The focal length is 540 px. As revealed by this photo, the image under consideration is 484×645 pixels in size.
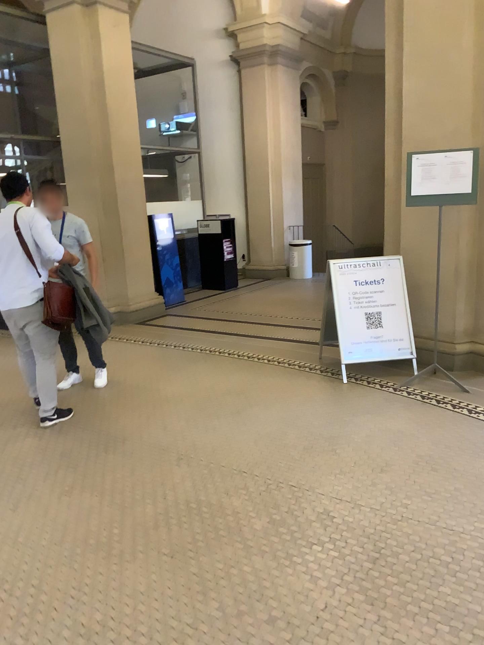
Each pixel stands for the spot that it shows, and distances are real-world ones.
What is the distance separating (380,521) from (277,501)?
0.53m

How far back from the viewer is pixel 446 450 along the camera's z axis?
320 cm

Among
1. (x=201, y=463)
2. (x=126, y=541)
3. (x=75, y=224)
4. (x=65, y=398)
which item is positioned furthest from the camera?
(x=65, y=398)

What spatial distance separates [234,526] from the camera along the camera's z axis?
8.49 ft

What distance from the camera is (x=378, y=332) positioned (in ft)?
15.1

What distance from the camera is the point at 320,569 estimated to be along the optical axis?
2256mm

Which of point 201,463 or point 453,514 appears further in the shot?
point 201,463

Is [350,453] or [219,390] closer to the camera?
[350,453]

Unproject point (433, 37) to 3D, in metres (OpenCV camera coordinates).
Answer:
(1.50, -2.22, 4.22)

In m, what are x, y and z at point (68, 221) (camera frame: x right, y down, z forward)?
(-1.28, -0.73, 3.94)

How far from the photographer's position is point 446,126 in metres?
4.32

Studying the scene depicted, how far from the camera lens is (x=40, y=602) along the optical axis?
2160mm

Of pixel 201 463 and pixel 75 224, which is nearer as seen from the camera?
pixel 201 463

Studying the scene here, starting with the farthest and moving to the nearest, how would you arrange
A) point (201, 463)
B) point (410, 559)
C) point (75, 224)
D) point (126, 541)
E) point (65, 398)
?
1. point (65, 398)
2. point (75, 224)
3. point (201, 463)
4. point (126, 541)
5. point (410, 559)

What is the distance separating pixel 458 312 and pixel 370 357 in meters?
0.81

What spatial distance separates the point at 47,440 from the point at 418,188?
324 centimetres

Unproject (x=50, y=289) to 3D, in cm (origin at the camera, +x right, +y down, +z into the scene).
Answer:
(-132, -21, 368)

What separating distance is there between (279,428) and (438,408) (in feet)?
3.86

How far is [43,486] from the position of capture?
10.1ft

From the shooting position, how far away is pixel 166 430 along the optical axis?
371 cm

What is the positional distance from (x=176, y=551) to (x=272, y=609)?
56 centimetres

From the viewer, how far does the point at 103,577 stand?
2.29 metres

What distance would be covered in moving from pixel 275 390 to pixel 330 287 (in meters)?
1.10
